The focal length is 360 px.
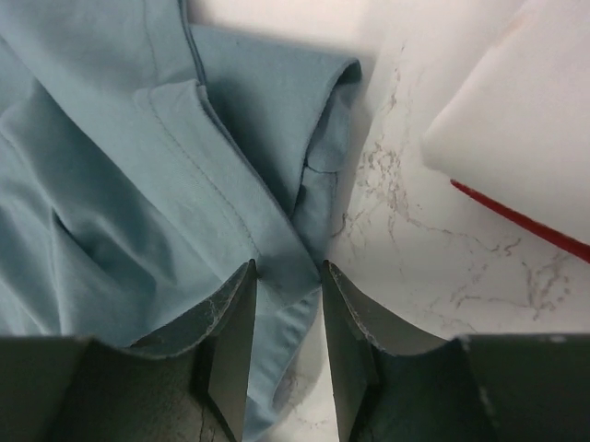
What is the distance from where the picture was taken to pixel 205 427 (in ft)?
0.23

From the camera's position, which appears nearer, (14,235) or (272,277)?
(272,277)

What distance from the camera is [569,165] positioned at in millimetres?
66

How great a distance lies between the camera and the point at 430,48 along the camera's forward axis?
11.7cm

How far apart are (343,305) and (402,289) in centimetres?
5.2

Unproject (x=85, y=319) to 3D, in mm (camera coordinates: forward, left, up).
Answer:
(170, 99, -47)

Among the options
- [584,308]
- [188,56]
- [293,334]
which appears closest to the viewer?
[584,308]

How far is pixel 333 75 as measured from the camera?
120mm

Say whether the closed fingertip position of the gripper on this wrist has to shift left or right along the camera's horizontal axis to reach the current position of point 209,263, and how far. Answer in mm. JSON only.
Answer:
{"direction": "left", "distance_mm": 35}

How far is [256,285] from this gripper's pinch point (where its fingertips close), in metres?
0.02

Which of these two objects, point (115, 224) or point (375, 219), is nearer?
point (375, 219)

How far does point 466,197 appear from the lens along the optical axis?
0.404 feet

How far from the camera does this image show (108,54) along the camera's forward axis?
0.15 m

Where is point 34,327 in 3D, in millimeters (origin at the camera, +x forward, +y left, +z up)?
(272, 197, -81)

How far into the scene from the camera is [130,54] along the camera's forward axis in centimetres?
15.2

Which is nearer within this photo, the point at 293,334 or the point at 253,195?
the point at 253,195

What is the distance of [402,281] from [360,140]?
0.06 metres

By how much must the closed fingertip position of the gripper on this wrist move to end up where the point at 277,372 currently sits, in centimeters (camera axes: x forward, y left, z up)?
(1.5, 0.5, -4.8)

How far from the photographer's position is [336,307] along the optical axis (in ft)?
0.34

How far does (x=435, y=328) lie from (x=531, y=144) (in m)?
0.09

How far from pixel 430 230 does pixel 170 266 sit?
12.3cm

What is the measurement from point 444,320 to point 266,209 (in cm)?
8.0

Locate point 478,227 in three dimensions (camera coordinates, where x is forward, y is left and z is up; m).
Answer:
(0.123, -0.064, -0.002)

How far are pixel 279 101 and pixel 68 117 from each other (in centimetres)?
11.6

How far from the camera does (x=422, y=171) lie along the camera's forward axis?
0.13m

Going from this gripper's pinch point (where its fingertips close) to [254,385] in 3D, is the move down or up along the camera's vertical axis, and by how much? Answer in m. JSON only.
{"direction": "down", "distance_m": 0.054}

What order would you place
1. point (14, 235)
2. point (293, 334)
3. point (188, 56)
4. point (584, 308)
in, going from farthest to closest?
point (14, 235)
point (293, 334)
point (188, 56)
point (584, 308)
